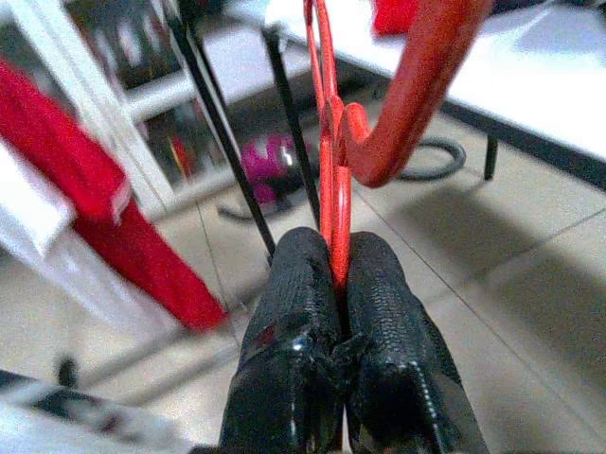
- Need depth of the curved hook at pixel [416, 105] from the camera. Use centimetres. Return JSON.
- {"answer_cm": 6}
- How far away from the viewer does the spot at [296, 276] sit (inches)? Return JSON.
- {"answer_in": 3}
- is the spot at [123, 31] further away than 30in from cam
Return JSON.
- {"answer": true}
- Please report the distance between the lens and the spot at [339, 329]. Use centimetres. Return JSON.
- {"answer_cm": 7}
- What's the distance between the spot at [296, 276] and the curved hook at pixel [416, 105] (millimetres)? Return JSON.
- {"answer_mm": 35}
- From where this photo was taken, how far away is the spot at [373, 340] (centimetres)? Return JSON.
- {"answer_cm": 6}
